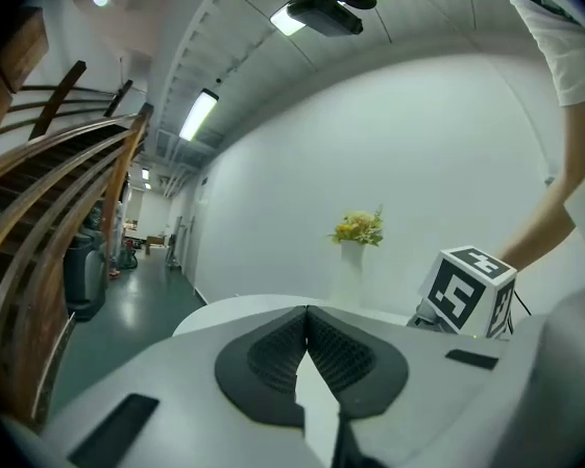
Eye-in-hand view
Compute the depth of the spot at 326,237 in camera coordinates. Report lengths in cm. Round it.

79

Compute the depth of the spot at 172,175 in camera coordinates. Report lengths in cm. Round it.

454

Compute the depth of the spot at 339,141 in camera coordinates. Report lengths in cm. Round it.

82

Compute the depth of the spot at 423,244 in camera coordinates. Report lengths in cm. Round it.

47

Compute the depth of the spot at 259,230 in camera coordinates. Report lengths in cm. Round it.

123

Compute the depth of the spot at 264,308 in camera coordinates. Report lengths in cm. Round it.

47

